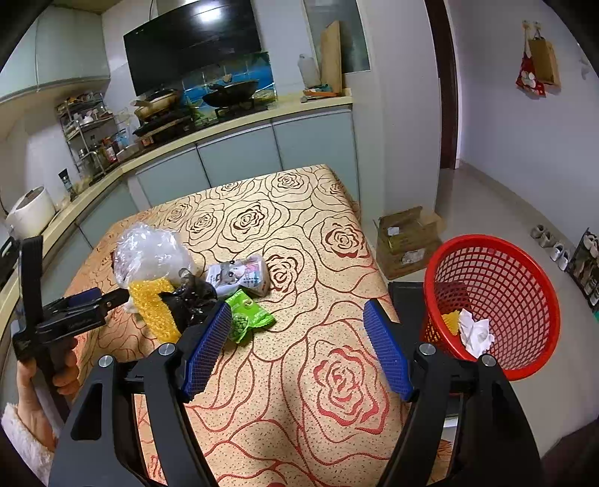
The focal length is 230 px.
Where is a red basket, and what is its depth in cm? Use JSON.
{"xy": [483, 274], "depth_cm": 26.8}
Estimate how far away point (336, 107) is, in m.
0.923
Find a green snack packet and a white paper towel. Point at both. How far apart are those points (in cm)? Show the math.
Green snack packet: pixel (248, 313), depth: about 21.2 cm
White paper towel: pixel (475, 335), depth: about 26.2 cm
Difference in the image plane: about 33.7 cm
Depth difference = 26.2 - 21.2 = 5.0 cm
Total distance = sqrt(difference in the image plane^2 + depth difference^2) = sqrt(33.7^2 + 5.0^2) = 34.1 cm
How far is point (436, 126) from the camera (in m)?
0.757
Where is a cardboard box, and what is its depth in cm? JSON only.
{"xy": [406, 252], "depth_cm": 96.0}
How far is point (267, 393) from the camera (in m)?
0.162
